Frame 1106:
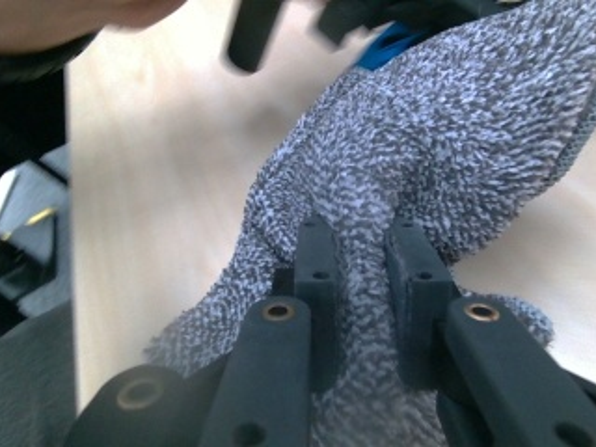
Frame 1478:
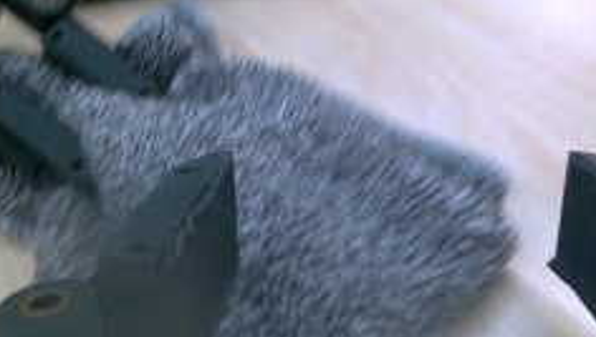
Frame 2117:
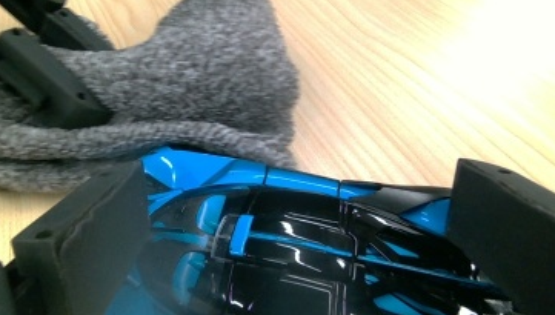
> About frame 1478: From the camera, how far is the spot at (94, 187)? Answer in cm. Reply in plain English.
The depth of the spot at (94, 187) is 13.2 centimeters.
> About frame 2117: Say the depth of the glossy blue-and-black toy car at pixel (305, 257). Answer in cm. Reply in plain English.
Looking through the camera, the glossy blue-and-black toy car at pixel (305, 257) is about 8.5 centimeters away.
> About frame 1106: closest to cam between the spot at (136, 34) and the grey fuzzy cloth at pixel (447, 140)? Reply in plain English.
Looking at the spot at (136, 34) and the grey fuzzy cloth at pixel (447, 140), what sits nearer the lens is the grey fuzzy cloth at pixel (447, 140).
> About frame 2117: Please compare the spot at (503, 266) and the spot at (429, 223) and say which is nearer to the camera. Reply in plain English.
In the comparison between the spot at (503, 266) and the spot at (429, 223), the closer to the camera is the spot at (503, 266).
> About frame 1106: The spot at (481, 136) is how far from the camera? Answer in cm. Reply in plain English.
Looking through the camera, the spot at (481, 136) is about 9.2 centimeters away.
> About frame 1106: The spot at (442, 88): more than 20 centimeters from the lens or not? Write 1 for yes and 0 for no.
0
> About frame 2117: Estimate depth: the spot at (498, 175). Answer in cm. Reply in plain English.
The spot at (498, 175) has a depth from the camera of 7.6 centimeters.
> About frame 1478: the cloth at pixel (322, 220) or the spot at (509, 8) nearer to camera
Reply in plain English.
Of the cloth at pixel (322, 220) and the spot at (509, 8), the lower depth value goes to the cloth at pixel (322, 220).
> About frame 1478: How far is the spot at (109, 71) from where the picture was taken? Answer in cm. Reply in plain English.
The camera is separated from the spot at (109, 71) by 15.8 centimeters.
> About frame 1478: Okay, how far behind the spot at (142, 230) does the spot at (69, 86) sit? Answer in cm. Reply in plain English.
Relative to the camera, the spot at (69, 86) is deeper than the spot at (142, 230) by 8.3 centimeters.
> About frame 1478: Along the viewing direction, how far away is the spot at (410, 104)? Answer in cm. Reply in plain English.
The camera depth at the spot at (410, 104) is 16.7 centimeters.
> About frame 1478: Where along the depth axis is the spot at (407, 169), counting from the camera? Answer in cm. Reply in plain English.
The camera's distance to the spot at (407, 169) comes out to 12.7 centimeters.
